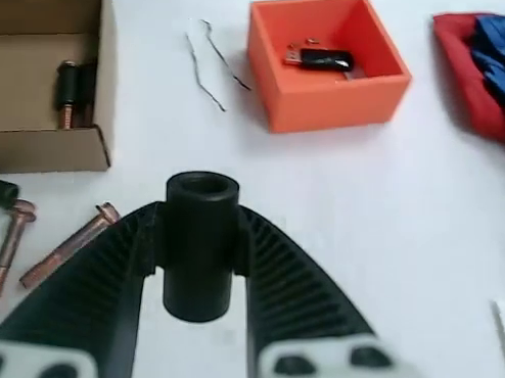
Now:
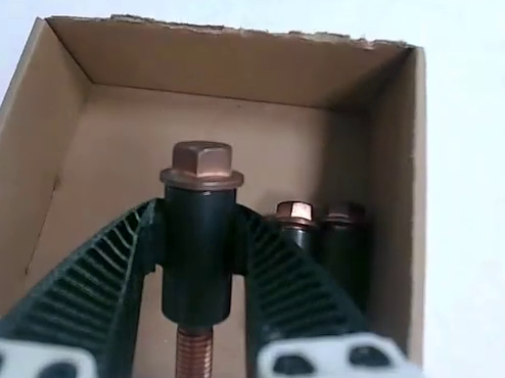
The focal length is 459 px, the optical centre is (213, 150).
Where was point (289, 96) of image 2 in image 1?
[66, 28]
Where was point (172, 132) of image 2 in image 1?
[5, 53]
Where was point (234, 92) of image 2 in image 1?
[37, 29]
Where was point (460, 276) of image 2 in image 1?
[149, 88]
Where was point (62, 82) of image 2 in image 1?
out of view
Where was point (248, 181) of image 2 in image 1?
[48, 67]
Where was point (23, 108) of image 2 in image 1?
out of view
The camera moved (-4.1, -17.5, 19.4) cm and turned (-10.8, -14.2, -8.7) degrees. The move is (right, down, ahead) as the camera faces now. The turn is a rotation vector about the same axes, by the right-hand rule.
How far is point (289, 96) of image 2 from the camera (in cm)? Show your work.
Same point in image 1: (66, 28)
Lens distortion: small
Corrected for the turn = (66, 28) rotated by (10.8, 14.2, 8.7) degrees = (205, -77)
Shift in y = -77 - 96 = -173 px
Pixels from centre = -77 - 150 = -227 px
Depth = (focal length * move down - pixels from centre * move ahead) / shift = (459 * (-17.5) - (-227) * 19.4) / (-173) = (-8032.5 - (-4403.8)) / (-173) = -3628.7 / (-173) = 21.0 cm
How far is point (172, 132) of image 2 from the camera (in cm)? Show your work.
Same point in image 1: (5, 53)
Lens distortion: small
Corrected for the turn = (5, 53) rotated by (10.8, 14.2, 8.7) degrees = (145, -54)
Shift in y = -54 - 132 = -186 px
Pixels from centre = -54 - 150 = -204 px
Depth = (focal length * move down - pixels from centre * move ahead) / shift = (459 * (-17.5) - (-204) * 19.4) / (-186) = (-8032.5 - (-3957.6)) / (-186) = -4074.9 / (-186) = 21.9 cm
